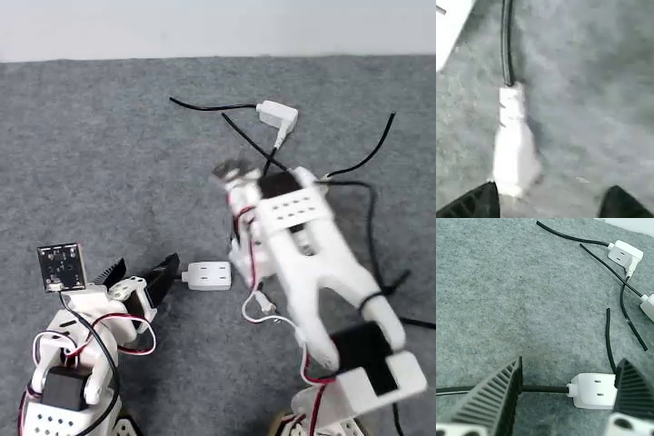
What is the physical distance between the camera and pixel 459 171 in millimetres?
173

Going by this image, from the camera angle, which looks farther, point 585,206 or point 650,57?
point 585,206

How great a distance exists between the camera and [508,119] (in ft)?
0.511

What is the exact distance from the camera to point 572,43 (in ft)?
0.477

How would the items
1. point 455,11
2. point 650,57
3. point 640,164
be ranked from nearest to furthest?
point 455,11
point 650,57
point 640,164

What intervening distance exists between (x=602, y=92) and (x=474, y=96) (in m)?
0.047

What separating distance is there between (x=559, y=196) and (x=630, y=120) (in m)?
0.046

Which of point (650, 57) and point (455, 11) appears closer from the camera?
point (455, 11)

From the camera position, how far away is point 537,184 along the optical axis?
0.175m

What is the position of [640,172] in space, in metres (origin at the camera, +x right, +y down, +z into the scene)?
(0.039, 0.026, 0.171)

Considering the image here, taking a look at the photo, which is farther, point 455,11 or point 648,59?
point 648,59

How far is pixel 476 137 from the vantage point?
165 mm

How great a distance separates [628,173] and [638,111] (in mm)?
29

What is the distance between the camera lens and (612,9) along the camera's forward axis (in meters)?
0.139

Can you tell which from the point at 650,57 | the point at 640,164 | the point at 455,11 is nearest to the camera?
the point at 455,11

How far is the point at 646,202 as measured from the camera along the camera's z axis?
0.587 feet

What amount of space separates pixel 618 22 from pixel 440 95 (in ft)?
0.225

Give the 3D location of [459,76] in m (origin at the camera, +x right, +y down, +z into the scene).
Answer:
(-0.031, -0.012, 0.152)

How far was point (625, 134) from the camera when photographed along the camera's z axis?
0.533 feet

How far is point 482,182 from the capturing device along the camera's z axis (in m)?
0.176

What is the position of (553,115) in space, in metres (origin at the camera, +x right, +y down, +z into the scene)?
(0.003, 0.002, 0.159)

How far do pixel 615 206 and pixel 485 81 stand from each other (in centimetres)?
6.6

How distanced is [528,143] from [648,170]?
0.050 metres
